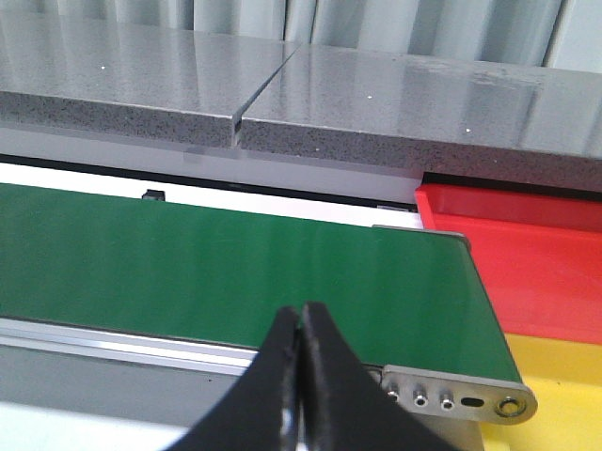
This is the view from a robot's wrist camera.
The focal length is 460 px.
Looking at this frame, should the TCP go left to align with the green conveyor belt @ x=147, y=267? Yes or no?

Yes.

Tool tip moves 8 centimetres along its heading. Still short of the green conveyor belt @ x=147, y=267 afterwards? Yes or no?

Yes.

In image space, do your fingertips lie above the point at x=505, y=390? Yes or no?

Yes.

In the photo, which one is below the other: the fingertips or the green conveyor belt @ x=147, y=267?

The fingertips.

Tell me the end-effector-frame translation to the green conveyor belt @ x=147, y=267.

Left: 10.3 centimetres, then down: 7.0 centimetres, then forward: 18.0 centimetres.

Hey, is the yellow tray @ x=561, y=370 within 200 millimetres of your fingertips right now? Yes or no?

No.

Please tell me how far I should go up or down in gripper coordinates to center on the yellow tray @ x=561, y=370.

Down: 14.9 centimetres.

